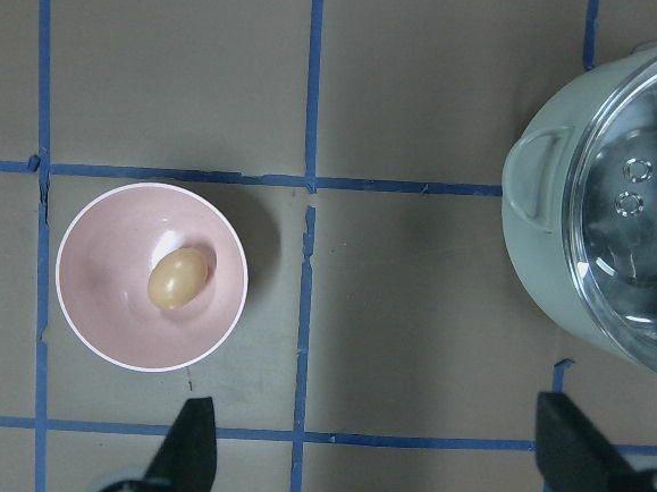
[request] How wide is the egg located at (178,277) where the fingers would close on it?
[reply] About 4.3 centimeters.
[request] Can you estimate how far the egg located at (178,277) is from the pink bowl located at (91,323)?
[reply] 7.8 centimeters
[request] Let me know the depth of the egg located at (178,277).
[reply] Maybe 44.2 centimeters.
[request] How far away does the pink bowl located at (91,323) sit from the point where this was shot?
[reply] Around 42.9 centimeters.
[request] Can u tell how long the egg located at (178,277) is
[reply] 6.4 centimeters.
